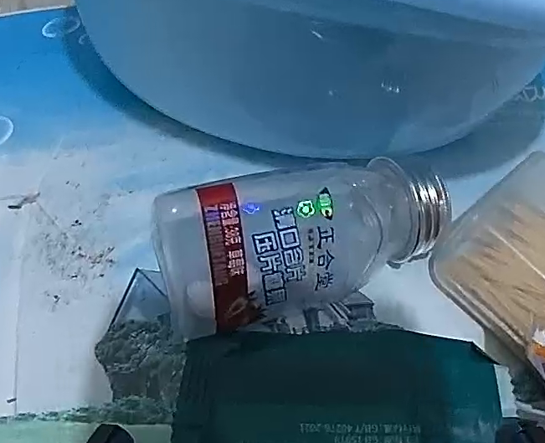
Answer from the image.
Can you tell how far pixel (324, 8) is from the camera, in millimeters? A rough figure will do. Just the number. 110
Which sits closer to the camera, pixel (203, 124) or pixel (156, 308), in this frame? pixel (156, 308)
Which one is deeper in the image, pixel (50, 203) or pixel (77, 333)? pixel (50, 203)
